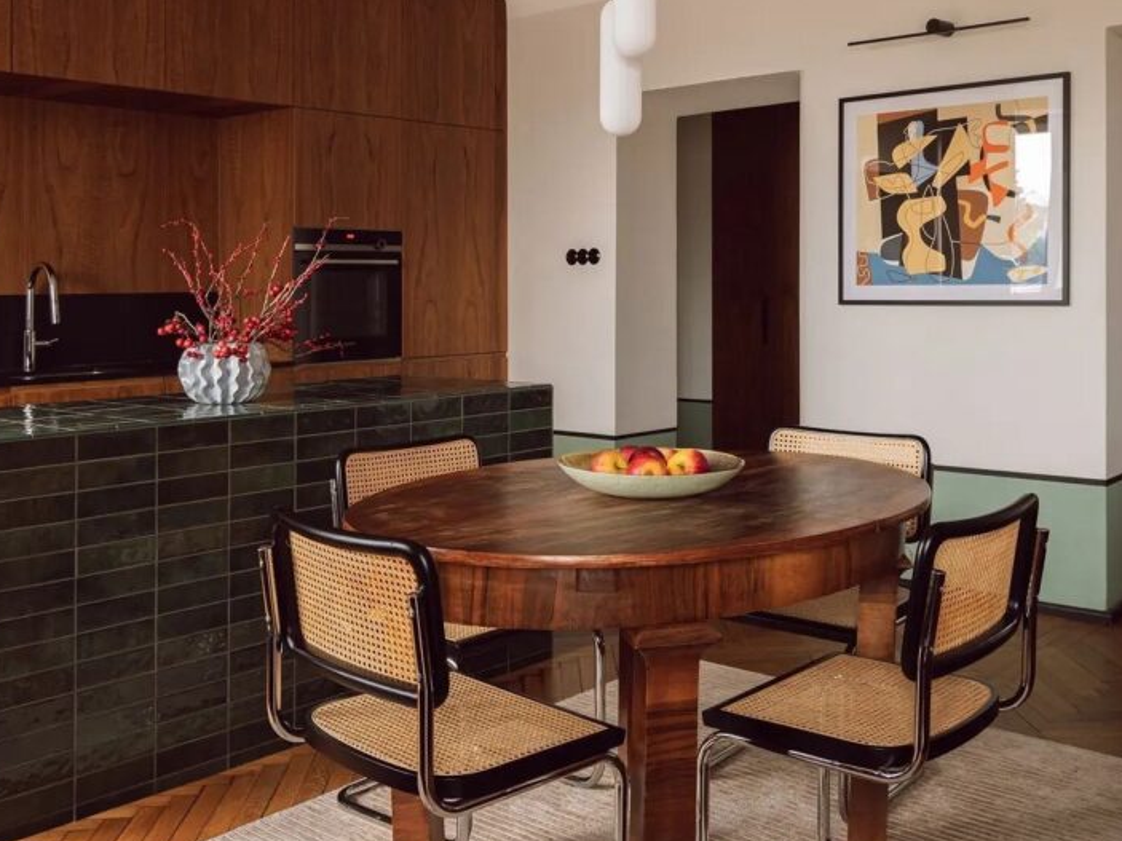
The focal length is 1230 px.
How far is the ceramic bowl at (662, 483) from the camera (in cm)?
243.0
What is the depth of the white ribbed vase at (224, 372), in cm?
335.5
